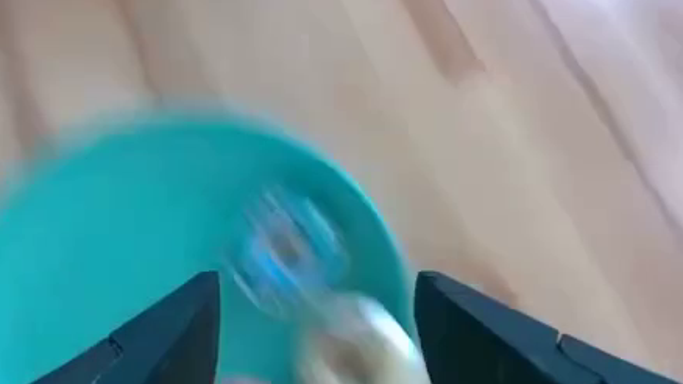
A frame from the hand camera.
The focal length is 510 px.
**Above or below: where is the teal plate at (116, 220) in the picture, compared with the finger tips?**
Above.

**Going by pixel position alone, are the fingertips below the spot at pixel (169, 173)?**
Yes.

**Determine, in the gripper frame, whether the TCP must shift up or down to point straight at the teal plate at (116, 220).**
Down.

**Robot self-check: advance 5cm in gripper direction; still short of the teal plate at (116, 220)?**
Yes.

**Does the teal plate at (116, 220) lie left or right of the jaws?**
left

